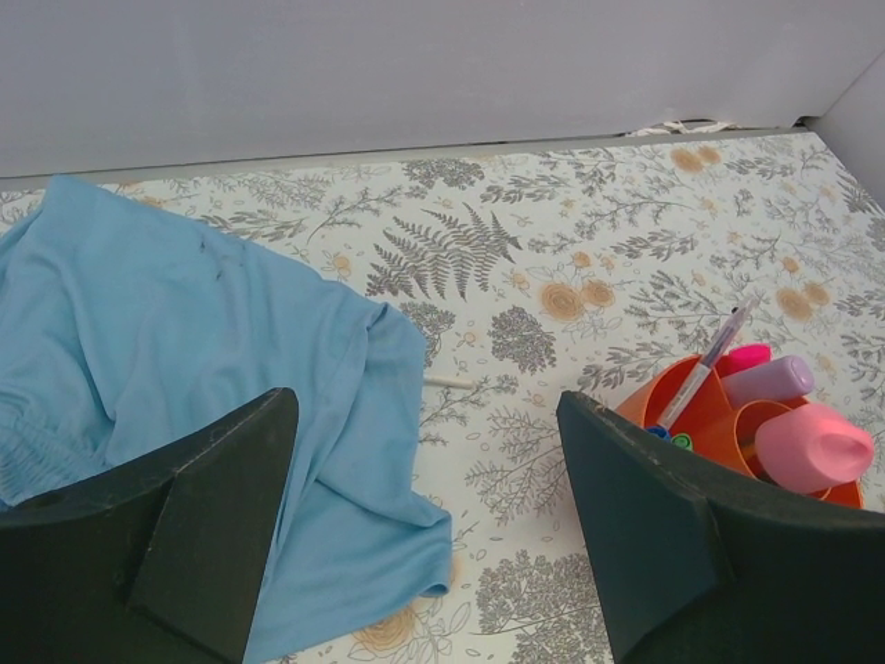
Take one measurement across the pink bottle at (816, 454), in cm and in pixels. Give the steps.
Actual size ≈ 4.3 cm
Edge pixels: (802, 405), (826, 488)
Size in pixels = √((826 - 802)² + (488 - 405)²) = 86 px
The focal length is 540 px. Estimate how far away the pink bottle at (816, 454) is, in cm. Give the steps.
Depth = focal length · actual size / size in pixels = 540 · 4.3 / 86 = 27.0 cm
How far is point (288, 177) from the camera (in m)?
0.479
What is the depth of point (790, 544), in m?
0.055
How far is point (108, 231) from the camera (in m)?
0.390
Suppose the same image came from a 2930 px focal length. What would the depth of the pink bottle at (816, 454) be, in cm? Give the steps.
Depth = focal length · actual size / size in pixels = 2930 · 4.3 / 86 = 146.5 cm
